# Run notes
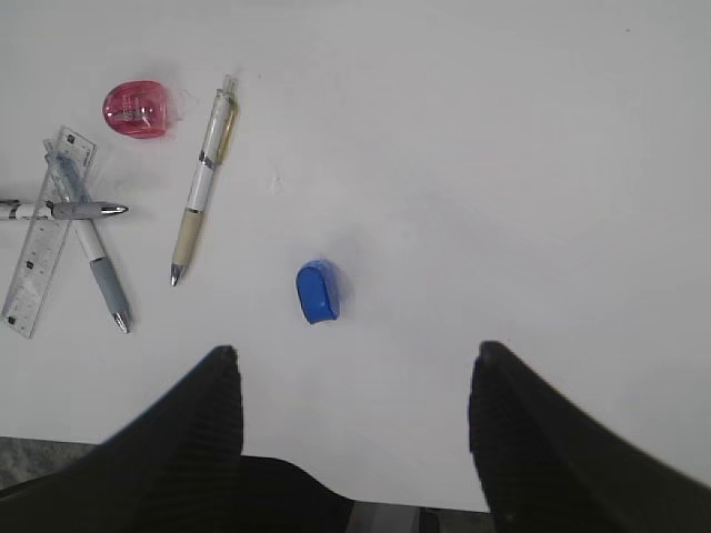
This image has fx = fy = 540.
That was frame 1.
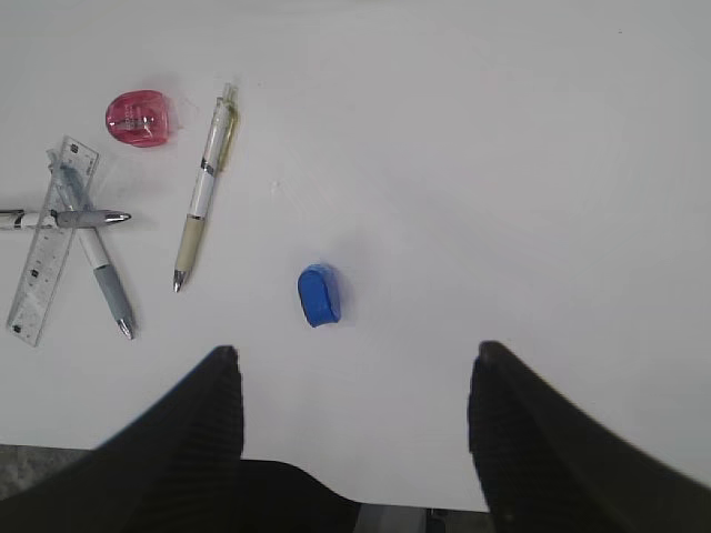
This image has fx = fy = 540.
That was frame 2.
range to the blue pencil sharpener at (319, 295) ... 33.9 cm.
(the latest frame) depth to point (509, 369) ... 10.3 cm.
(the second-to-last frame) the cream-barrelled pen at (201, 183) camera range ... 37.2 cm.
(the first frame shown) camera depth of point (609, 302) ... 34.2 cm.
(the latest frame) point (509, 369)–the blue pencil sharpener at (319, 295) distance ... 24.3 cm.
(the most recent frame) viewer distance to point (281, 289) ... 37.9 cm.
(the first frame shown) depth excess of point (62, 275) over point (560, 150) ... 5.4 cm.
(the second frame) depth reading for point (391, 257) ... 36.7 cm.
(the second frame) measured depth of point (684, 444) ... 33.9 cm.
